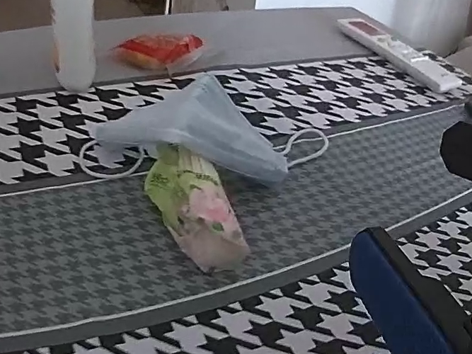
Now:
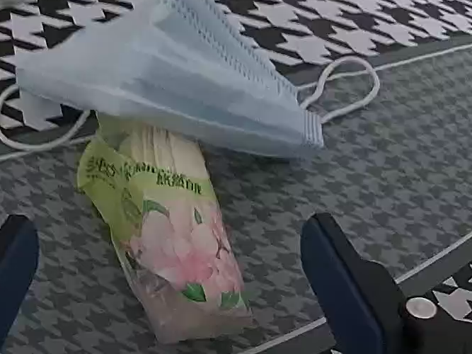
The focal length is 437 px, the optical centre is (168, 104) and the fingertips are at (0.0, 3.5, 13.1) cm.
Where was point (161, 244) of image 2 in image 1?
[200, 202]
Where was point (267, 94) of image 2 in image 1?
[255, 139]
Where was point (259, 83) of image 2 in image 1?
[250, 135]
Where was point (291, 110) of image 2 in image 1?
[266, 150]
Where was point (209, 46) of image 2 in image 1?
[222, 114]
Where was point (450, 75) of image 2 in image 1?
[384, 138]
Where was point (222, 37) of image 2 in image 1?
[230, 111]
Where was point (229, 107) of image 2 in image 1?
[234, 144]
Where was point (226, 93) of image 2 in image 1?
[233, 135]
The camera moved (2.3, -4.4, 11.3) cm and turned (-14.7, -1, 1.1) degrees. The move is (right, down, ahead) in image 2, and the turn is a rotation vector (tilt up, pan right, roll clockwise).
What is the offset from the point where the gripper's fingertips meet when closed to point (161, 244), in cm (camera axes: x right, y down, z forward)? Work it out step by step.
Same point in image 1: (200, 202)
Lens distortion: small
Without the rotation = (200, 202) rotated by (14.7, 1, -1.1) degrees = (208, 88)
Parallax in y = 88 − 244 = -156 px
Pixels from centre = 88 − 104 = -16 px
Depth = (focal length × move down − pixels from centre × move ahead) ÷ parallax = (437 × (-4.4) − (-16) × 11.3) ÷ (-156) = (-1922.8 − (-180.8)) ÷ (-156) = -1742 ÷ (-156) = 11.2 cm
Right of the camera = (x − centre x) × depth ÷ focal length = (161 − 168) × 11.2 ÷ 437 = -0.2 cm
Down from the camera = (y − centre y) × depth ÷ focal length = (244 − 104) × 11.2 ÷ 437 = 3.6 cm
Offset = (right, down, depth) − fingertips = (-0.2, 3.6, 11.2) − (0.0, 3.5, 13.1) = (-0.2, 0.1, -1.9) cm
If I closed now, would that point be between the fingertips? yes
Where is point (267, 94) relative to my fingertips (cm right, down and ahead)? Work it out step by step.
Same point in image 1: (255, 139)
Lens distortion: small
Without the rotation = (255, 139) rotated by (14.7, 1, -1.1) degrees = (264, 24)
Parallax in y = 24 − 94 = -70 px
Pixels from centre = 24 − 104 = -80 px
Depth = (focal length × move down − pixels from centre × move ahead) ÷ parallax = (437 × (-4.4) − (-80) × 11.3) ÷ (-70) = (-1922.8 − (-904)) ÷ (-70) = -1018.8 ÷ (-70) = 14.6 cm
Right of the camera = (x − centre x) × depth ÷ focal length = (267 − 168) × 14.6 ÷ 437 = 3.3 cm
Down from the camera = (y − centre y) × depth ÷ focal length = (94 − 104) × 14.6 ÷ 437 = -0.3 cm
Offset = (right, down, depth) − fingertips = (3.3, -0.3, 14.6) − (0.0, 3.5, 13.1) = (3.3, -3.8, 1.5) cm
If I closed now, would that point be between the fingertips? no
